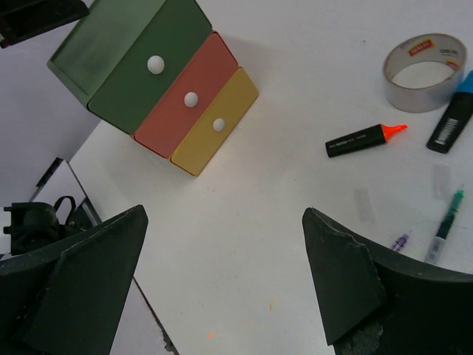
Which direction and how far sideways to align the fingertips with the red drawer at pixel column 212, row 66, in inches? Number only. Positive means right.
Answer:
-1.2
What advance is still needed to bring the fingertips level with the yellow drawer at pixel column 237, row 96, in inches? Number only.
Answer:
12.8
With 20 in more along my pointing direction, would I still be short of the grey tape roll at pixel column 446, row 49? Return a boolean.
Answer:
False
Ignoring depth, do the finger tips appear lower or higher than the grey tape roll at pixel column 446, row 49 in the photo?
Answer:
Lower
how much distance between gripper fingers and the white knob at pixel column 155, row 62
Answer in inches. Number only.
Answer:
10.8
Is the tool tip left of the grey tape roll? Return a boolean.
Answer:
True
